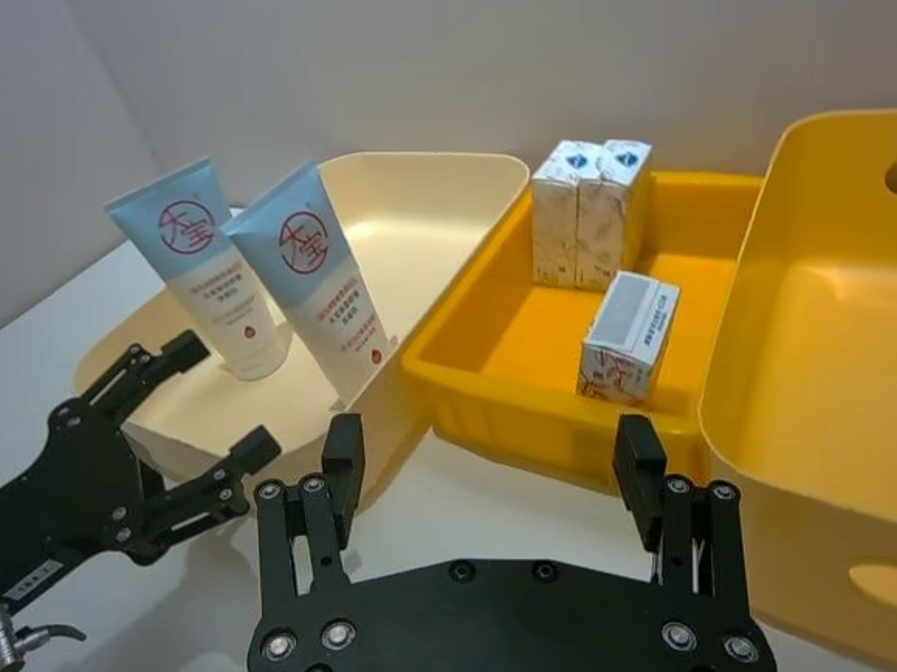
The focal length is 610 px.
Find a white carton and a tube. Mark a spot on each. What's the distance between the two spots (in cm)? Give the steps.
White carton: pixel (625, 342), depth ≈ 29.1 cm
Tube: pixel (174, 216), depth ≈ 42.3 cm
Difference in the image plane ≈ 28.8 cm
Depth difference = 42.3 − 29.1 = 13.2 cm
Straight-line distance = √(difference in the image plane² + depth difference²) = √(28.8² + 13.2²) = 31.7 cm
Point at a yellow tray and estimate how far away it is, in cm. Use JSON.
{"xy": [824, 398], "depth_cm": 36.4}
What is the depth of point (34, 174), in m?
0.693
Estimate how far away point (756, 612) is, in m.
0.279
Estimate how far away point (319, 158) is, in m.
0.662
